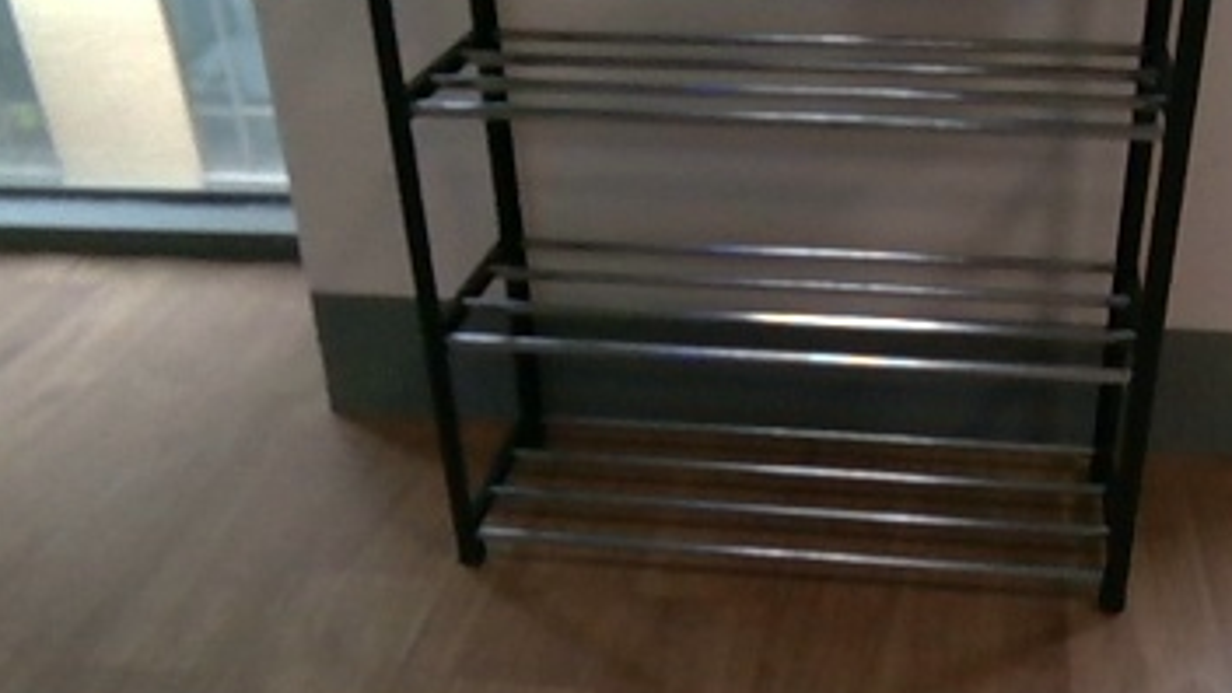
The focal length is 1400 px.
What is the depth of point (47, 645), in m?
0.945
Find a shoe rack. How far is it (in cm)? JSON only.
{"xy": [876, 509], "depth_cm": 110.4}
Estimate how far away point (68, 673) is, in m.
0.919
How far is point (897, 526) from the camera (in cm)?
108.0
